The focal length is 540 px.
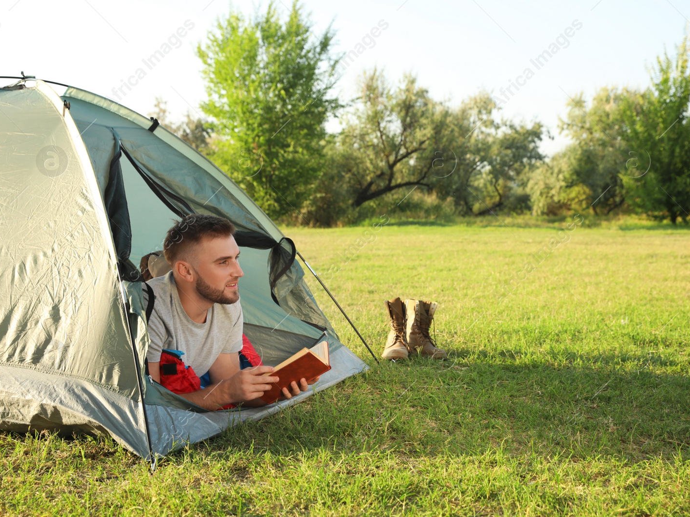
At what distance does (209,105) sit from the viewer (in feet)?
61.9

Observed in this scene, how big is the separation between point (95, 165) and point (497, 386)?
2587 millimetres

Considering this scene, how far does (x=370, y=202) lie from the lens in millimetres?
23175

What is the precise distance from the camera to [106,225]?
250cm

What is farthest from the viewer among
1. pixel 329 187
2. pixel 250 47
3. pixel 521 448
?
pixel 329 187

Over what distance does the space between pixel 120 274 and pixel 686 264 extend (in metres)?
8.87

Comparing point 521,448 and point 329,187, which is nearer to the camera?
point 521,448

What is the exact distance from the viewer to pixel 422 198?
2340cm

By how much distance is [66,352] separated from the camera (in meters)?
2.51

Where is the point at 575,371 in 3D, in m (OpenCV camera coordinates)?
(1.53, 0.75, 3.59)

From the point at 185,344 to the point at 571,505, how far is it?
1.92 metres

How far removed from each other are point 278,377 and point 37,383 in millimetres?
1104

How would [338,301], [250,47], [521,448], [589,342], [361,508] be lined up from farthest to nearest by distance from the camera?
[250,47] → [338,301] → [589,342] → [521,448] → [361,508]

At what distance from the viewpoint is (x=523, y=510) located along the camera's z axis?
201 centimetres

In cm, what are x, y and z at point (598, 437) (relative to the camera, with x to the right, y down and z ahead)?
(124, 88, 265)

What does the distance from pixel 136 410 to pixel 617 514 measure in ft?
6.49

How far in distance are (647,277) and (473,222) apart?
43.3ft

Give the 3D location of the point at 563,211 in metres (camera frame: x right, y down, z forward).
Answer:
(9.80, -2.09, 24.28)

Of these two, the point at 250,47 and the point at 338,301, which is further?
the point at 250,47

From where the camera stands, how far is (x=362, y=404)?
2.97 meters

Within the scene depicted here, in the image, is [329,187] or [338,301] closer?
[338,301]

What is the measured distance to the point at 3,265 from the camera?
2.67 metres

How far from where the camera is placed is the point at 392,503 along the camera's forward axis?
2.08 meters
